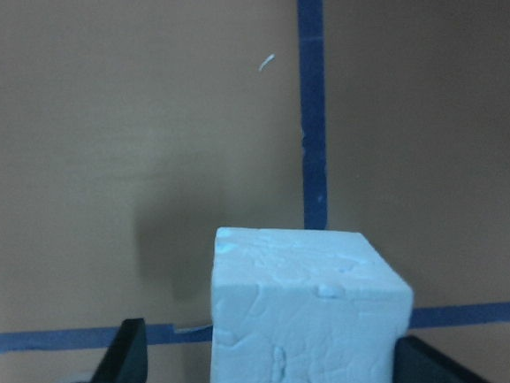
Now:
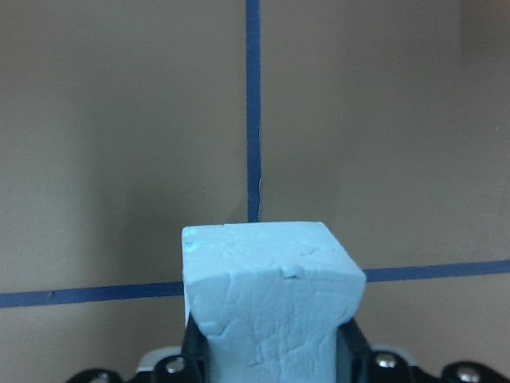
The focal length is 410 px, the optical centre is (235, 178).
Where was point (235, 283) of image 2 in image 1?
moved
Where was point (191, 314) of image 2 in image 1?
moved
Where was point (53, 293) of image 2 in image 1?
out of view
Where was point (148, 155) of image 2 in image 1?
out of view
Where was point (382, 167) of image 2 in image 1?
out of view
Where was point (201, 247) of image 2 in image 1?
moved
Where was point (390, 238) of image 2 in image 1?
out of view
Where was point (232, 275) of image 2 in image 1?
moved
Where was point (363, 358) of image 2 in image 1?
on the gripper
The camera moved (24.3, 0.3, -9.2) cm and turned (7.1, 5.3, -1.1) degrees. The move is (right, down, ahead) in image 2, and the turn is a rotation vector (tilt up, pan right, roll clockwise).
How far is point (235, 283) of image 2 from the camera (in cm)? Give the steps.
In image 1: it moved, so can't triangulate
Depth: about 13.7 cm
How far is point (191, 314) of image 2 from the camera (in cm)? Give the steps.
In image 1: it moved, so can't triangulate
Depth: about 14.1 cm
